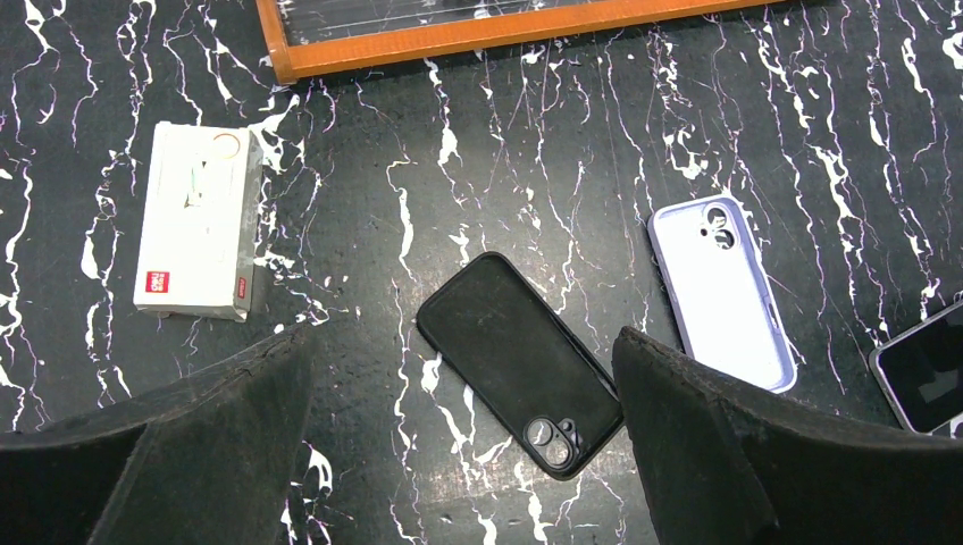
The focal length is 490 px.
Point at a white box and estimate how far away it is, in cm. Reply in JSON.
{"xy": [195, 263], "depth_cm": 28.1}
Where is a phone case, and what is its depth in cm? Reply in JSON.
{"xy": [706, 252], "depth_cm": 37.0}
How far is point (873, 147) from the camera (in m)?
0.412
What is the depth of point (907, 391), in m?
0.377
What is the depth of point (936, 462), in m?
0.047
